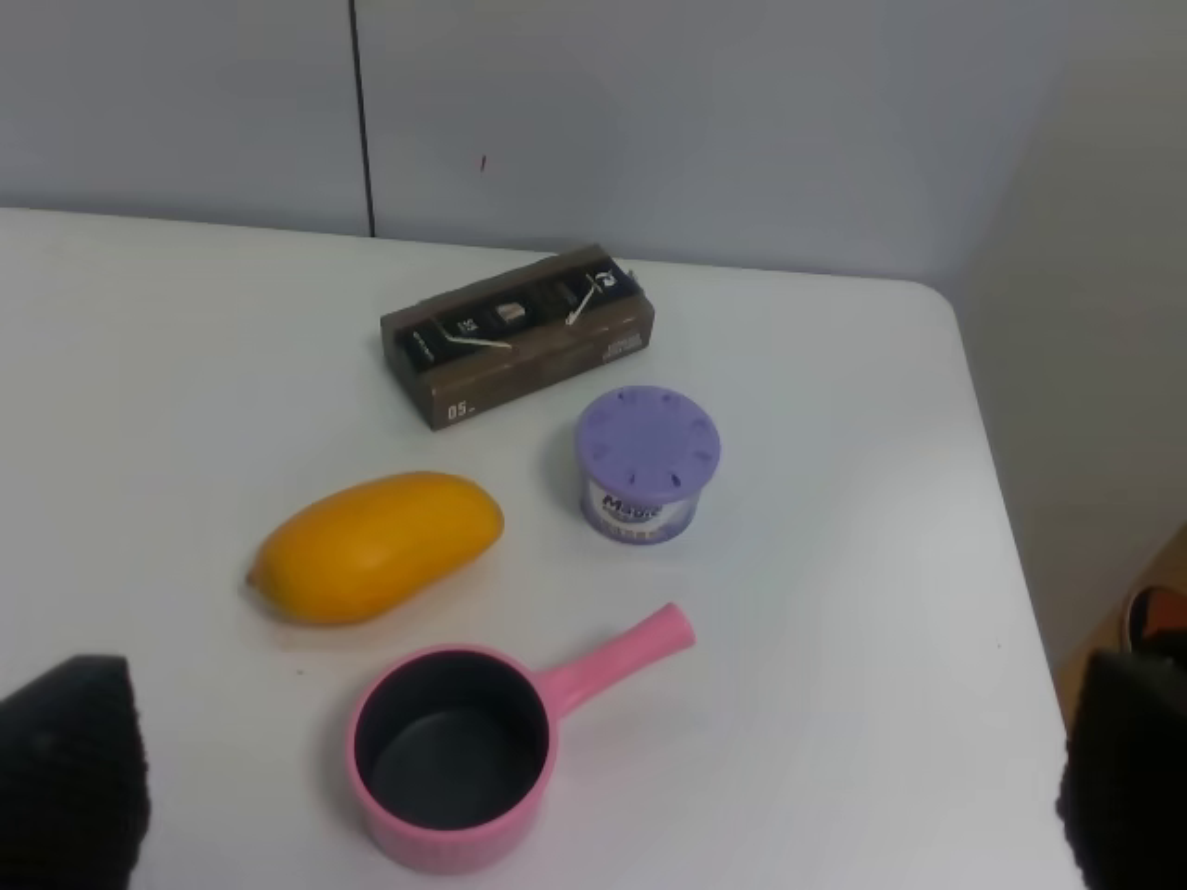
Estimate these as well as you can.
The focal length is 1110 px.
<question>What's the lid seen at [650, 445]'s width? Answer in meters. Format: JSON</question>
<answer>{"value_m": 0.073}</answer>
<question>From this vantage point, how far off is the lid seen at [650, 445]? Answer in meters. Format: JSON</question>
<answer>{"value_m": 0.575}</answer>
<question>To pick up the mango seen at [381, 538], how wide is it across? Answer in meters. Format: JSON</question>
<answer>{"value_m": 0.059}</answer>
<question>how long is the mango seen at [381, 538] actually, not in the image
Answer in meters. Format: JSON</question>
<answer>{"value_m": 0.112}</answer>
